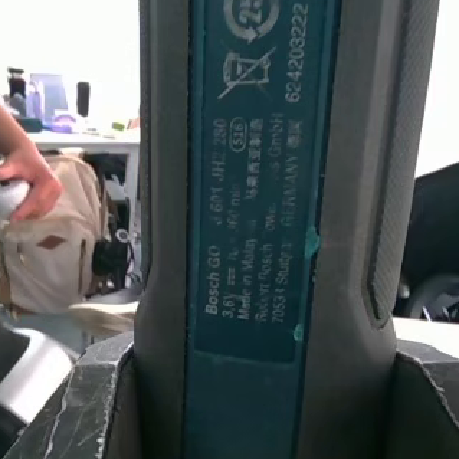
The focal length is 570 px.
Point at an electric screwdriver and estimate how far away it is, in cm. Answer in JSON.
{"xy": [285, 52], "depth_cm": 6.0}
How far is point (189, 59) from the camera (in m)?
0.062
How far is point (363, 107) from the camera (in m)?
0.061
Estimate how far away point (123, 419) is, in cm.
7.2
